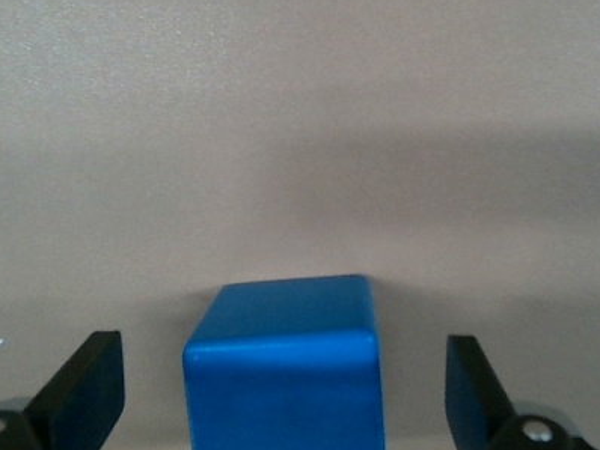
Say whether the blue block is less than 3 cm from the pincer tips.
Yep

